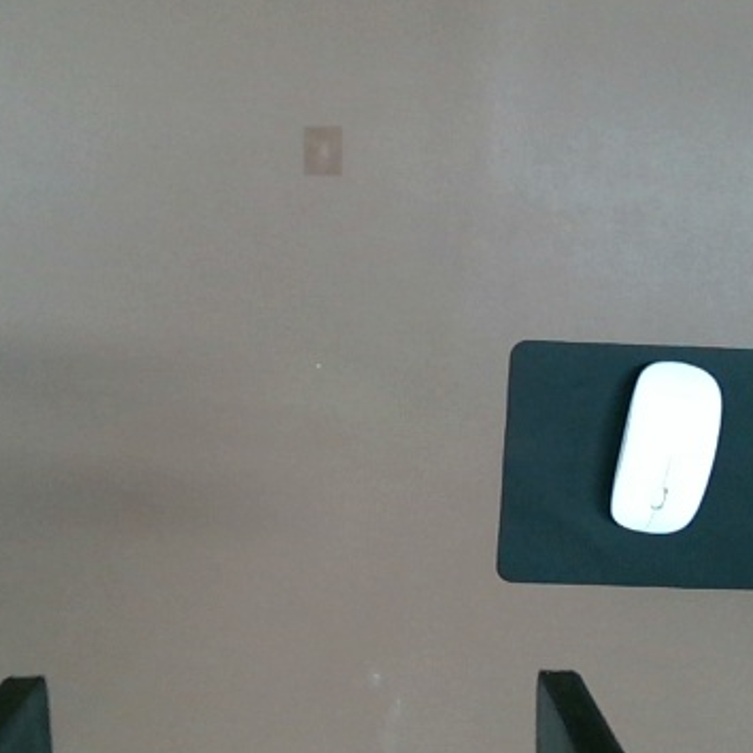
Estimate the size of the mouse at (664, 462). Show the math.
Real size ≈ 11.2 cm
Endpoints: (649, 532), (687, 364)
Size in pixels = √((687 − 649)² + (532 − 364)²) = 172 px
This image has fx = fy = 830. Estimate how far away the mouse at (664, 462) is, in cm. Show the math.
Distance from the camera = focal length × real size / size in pixels = 830 × 11.2 / 172 = 54.0 cm
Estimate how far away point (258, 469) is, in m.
0.543
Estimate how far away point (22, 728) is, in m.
0.137
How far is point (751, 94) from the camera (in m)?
0.507
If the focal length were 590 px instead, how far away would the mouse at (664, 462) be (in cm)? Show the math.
Distance from the camera = focal length × real size / size in pixels = 590 × 11.2 / 172 = 38.4 cm
